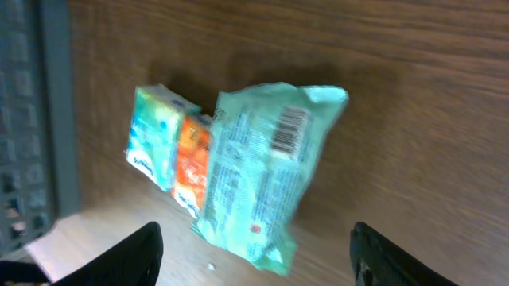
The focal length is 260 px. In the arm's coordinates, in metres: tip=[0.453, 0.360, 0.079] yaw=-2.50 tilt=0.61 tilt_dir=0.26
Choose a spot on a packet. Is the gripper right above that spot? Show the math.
Packet: pixel (274, 117)
Spot straight below the gripper: (326, 172)
Error right in the picture ≈ -0.018 m
Error up in the picture ≈ 0.037 m
Picture right, in the arm's axes = (cos(yaw), sin(yaw)) = (cos(-2.50), sin(-2.50)) = (-0.801, -0.598)
Picture up, in the arm's axes = (-sin(yaw), cos(yaw)) = (0.598, -0.801)
Move = error right · picture right + error up · picture up = -0.018 · (-0.801, -0.598) + 0.037 · (0.598, -0.801) = (0.037, -0.019) m
New position = tip + move = (0.453, 0.360) + (0.037, -0.019) = (0.490, 0.341) m
Distance to move = √(0.037² + (-0.019)²) = 0.042 m
Lined up (within 0.02 m)? 0.042 ≥ 0.02, so no
